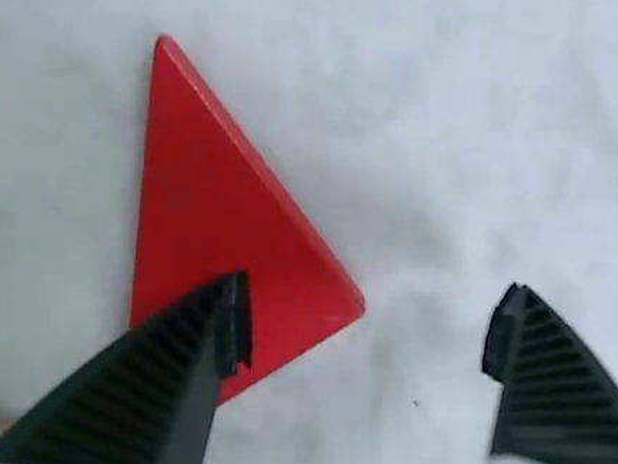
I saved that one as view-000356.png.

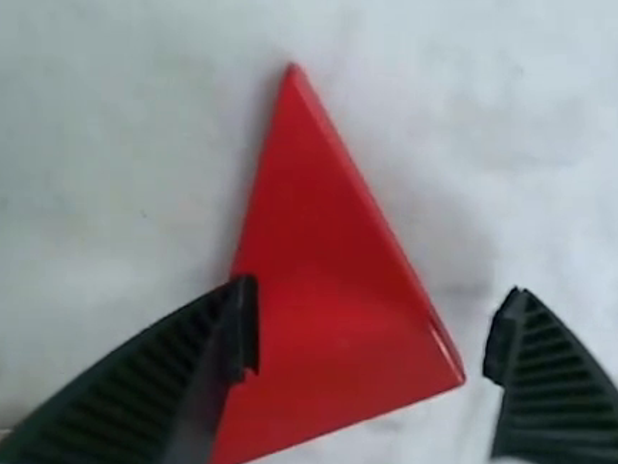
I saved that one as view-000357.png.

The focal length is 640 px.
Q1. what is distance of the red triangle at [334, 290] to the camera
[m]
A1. The depth is 0.124 m.

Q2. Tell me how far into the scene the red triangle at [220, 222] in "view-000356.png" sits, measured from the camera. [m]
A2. The camera is 0.133 m from the red triangle at [220, 222] in "view-000356.png".

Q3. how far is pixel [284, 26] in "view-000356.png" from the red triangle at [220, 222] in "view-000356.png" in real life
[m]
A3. Just about 0.042 m.

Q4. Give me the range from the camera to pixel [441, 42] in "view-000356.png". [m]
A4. It's 0.127 m away.

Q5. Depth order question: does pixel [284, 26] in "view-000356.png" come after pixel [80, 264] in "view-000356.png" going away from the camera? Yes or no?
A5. no

